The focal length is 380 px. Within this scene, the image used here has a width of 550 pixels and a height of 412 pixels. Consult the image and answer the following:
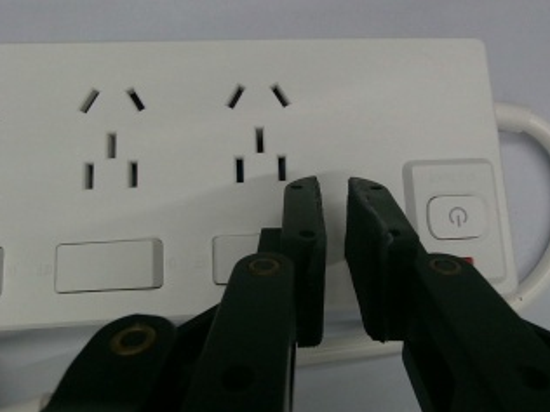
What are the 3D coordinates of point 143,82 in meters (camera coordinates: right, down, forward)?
(-0.040, -0.038, 0.118)

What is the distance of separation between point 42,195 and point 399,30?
138 millimetres

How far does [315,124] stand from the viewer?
115mm

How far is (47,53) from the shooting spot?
12.1 cm

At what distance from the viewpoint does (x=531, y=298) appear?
0.125 meters

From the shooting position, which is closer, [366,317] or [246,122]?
[366,317]

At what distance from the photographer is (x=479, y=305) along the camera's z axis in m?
0.059

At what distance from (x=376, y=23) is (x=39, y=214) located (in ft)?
0.443

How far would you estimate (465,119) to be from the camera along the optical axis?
115 millimetres

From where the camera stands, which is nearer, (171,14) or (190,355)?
(190,355)

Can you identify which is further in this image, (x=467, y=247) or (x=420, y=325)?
(x=467, y=247)

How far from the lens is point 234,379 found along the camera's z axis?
0.051 m

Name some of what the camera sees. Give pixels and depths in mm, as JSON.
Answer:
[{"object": "power button", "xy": [458, 214], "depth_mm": 110}]

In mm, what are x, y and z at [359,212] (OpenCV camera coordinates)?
(20, 2, 86)

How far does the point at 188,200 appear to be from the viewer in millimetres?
113

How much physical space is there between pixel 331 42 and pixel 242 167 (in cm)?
4.9

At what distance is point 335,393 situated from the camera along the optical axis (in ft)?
0.418

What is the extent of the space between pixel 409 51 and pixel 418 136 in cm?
2.9
